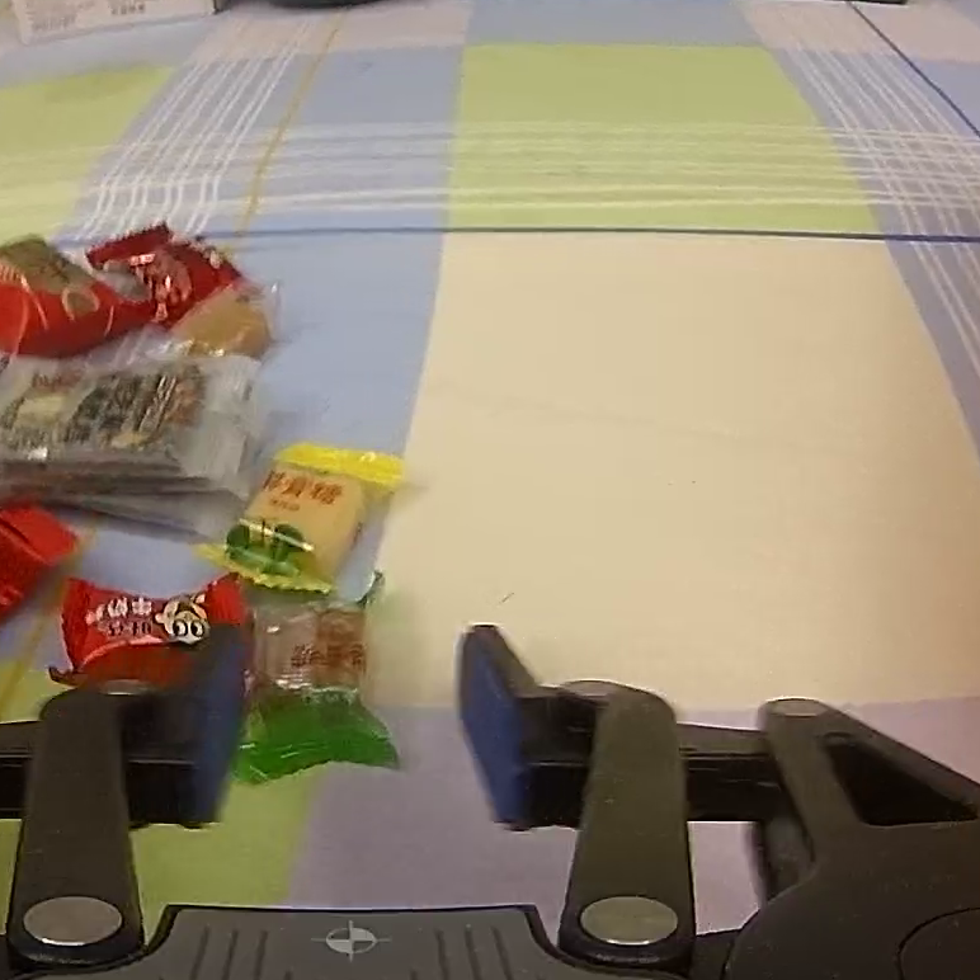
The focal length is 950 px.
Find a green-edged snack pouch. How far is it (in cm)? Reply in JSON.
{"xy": [305, 714], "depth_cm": 16.8}
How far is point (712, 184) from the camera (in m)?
0.306
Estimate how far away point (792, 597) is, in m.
0.182
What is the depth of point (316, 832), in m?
0.159
